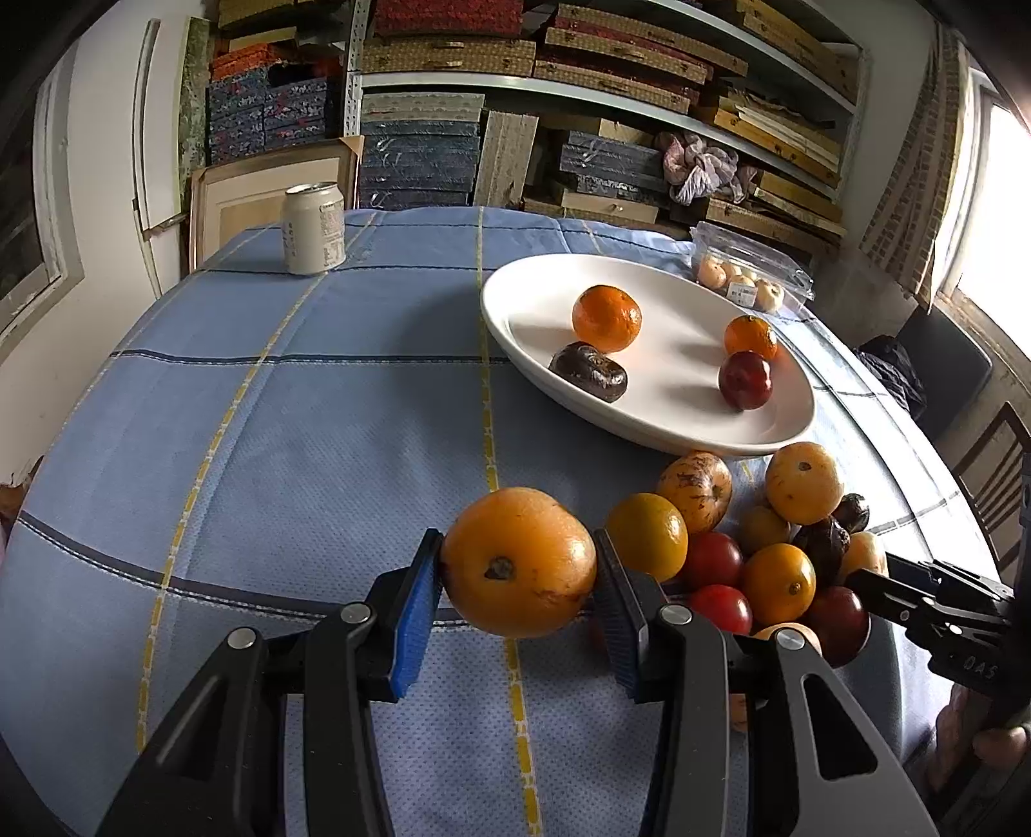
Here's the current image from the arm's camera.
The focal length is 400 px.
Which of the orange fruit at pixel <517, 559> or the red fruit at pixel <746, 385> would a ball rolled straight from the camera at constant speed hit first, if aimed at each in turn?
The orange fruit.
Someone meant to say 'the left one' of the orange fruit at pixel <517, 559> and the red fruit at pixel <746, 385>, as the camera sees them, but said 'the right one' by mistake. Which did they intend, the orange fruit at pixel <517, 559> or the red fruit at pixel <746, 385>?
The orange fruit.
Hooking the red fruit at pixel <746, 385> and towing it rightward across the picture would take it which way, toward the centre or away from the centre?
Away from the centre.
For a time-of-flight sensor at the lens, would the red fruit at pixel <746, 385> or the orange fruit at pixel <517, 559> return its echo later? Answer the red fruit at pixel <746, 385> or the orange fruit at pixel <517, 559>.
The red fruit.
